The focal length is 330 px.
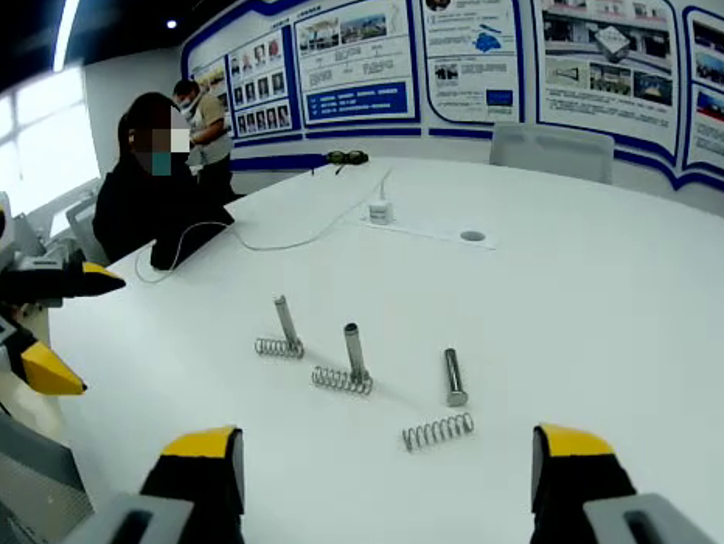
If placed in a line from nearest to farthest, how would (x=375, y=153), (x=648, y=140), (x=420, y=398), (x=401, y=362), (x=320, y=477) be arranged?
(x=320, y=477)
(x=420, y=398)
(x=401, y=362)
(x=648, y=140)
(x=375, y=153)

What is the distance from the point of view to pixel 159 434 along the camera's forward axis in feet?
0.751

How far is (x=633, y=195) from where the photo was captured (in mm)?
679

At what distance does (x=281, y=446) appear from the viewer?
8.72 inches

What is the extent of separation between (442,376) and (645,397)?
196mm

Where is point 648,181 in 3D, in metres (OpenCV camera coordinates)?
(1.766, -0.587, 1.390)

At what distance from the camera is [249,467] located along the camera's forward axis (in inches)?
8.06

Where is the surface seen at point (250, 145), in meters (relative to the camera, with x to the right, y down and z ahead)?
(-1.293, -1.444, 3.404)

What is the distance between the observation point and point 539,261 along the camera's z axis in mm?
413

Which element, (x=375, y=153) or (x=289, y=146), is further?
(x=289, y=146)

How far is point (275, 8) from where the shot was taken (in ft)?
7.547

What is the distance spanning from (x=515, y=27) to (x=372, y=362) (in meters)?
2.183

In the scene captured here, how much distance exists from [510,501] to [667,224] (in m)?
0.733

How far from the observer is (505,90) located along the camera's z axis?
1717 mm

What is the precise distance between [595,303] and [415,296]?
0.733ft

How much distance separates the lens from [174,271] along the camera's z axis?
0.533 meters

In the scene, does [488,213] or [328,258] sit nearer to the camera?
[328,258]
